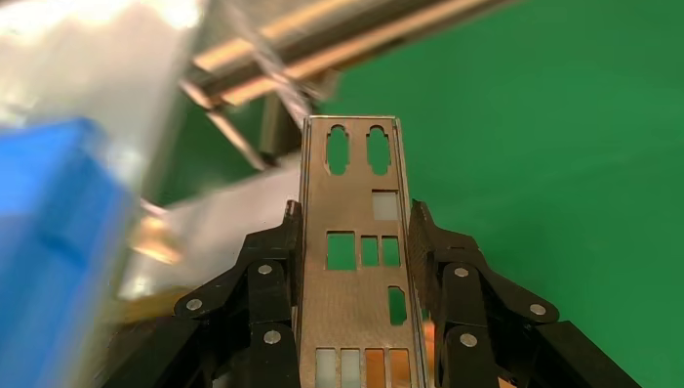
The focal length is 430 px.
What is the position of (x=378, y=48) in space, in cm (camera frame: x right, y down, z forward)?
(8.4, -34.0, 101.0)

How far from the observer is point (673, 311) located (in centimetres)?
37.5

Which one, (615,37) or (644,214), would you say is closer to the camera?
(644,214)

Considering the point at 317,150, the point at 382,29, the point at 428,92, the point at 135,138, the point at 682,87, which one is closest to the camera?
the point at 317,150

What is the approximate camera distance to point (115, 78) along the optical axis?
469mm

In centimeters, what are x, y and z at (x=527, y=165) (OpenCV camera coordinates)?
(22.8, -3.5, 52.7)

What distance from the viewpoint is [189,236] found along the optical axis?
2.997ft

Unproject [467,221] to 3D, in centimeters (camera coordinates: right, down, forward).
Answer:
(15.1, 3.3, 51.2)

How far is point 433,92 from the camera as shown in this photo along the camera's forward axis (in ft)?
2.213

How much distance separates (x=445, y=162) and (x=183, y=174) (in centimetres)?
199.3

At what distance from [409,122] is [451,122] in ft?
0.217

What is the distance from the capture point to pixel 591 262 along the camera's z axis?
42.8cm

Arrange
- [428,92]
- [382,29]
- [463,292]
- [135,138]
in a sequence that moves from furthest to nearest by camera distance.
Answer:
[382,29] > [428,92] > [135,138] > [463,292]

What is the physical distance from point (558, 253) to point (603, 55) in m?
0.312

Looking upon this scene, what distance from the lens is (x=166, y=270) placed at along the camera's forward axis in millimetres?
881

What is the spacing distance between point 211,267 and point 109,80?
1.461 ft

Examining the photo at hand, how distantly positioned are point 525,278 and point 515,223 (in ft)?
0.229

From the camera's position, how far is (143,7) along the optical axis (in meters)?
0.552

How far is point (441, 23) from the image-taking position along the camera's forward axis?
0.952 m

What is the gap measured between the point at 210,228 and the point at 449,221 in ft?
1.837

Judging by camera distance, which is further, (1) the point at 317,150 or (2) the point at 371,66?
(2) the point at 371,66

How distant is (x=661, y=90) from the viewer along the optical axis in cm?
51.5

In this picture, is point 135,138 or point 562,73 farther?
point 562,73
